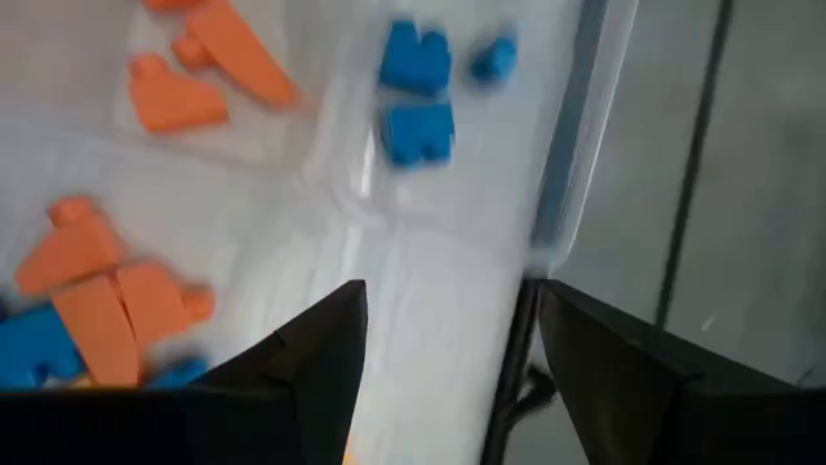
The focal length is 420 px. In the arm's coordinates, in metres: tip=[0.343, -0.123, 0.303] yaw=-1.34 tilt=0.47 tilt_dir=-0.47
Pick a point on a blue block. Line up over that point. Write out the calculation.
Blue block: pixel (414, 72)
Where the gripper would land: (323, 248)
Gap right in the image ≈ 0.076 m
Gap up in the image ≈ 0.163 m
Image right, in the arm's axes = (cos(yaw), sin(yaw)) = (cos(-1.34), sin(-1.34)) = (0.229, -0.973)
Image up, in the arm's axes = (-sin(yaw), cos(yaw)) = (0.973, 0.229)
Move = gap right × image right + gap up × image up = 0.076 × (0.229, -0.973) + 0.163 × (0.973, 0.229) = (0.176, -0.037) m
New position = tip + move = (0.343, -0.123) + (0.176, -0.037) = (0.519, -0.160) m
Length of the move = √(0.176² + (-0.037)²) = 0.180 m
Lined up before moving (within 0.02 m)? 0.180 ≥ 0.02, so no
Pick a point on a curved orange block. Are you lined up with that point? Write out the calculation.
Curved orange block: pixel (81, 247)
Where the gripper would land: (323, 248)
Gap right in the image ≈ -0.187 m
Gap up in the image ≈ 0.005 m
Image right, in the arm's axes = (cos(yaw), sin(yaw)) = (cos(-1.34), sin(-1.34)) = (0.229, -0.973)
Image up, in the arm's axes = (-sin(yaw), cos(yaw)) = (0.973, 0.229)
Move = gap right × image right + gap up × image up = -0.187 × (0.229, -0.973) + 0.005 × (0.973, 0.229) = (-0.038, 0.183) m
New position = tip + move = (0.343, -0.123) + (-0.038, 0.183) = (0.305, 0.060) m
Length of the move = √((-0.038)² + 0.183²) = 0.187 m
Lined up (within 0.02 m)? 0.187 ≥ 0.02, so no
